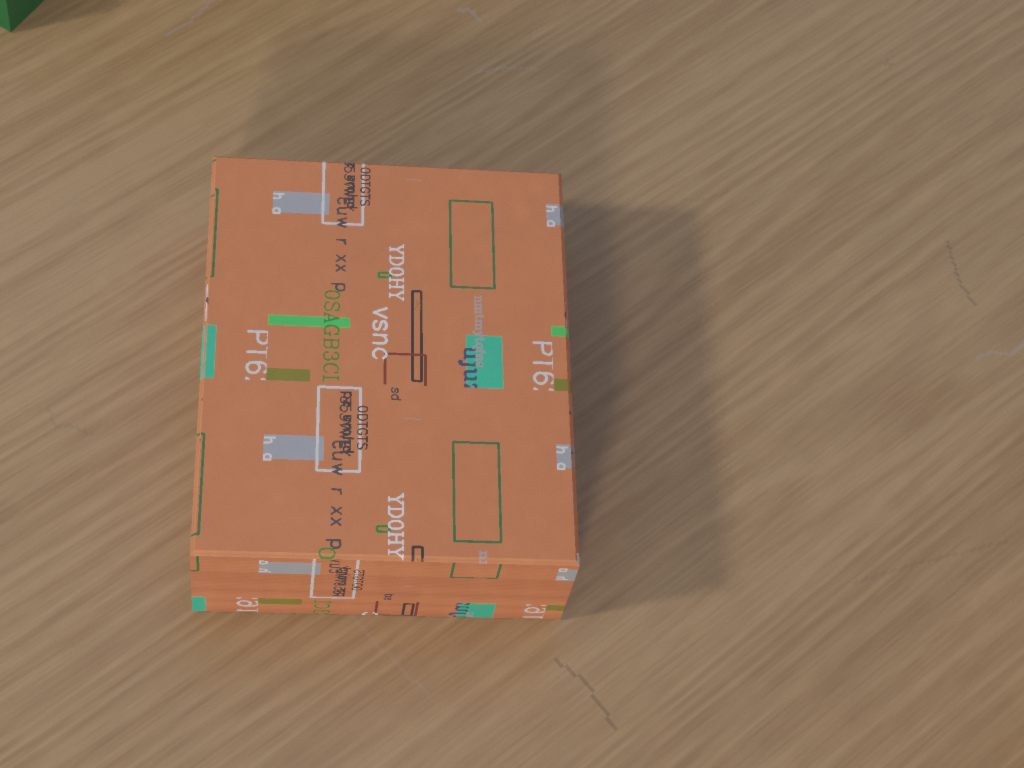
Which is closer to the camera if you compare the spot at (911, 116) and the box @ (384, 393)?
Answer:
The box @ (384, 393) is nearer.
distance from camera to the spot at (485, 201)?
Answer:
Its depth is about 0.40m.
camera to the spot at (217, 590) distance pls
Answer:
Maybe 0.37m.
